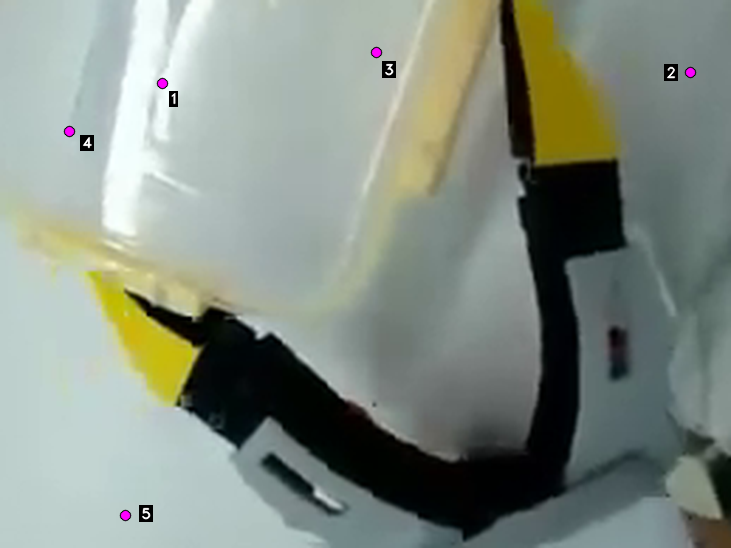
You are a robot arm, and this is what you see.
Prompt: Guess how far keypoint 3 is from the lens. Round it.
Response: 20 centimeters

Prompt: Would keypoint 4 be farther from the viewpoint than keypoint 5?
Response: no

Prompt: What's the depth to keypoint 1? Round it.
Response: 21 centimeters

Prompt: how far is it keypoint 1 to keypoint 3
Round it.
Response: 8 centimeters

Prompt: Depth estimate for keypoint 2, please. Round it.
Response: 19 centimeters

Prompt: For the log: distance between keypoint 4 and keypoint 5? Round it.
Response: 19 centimeters

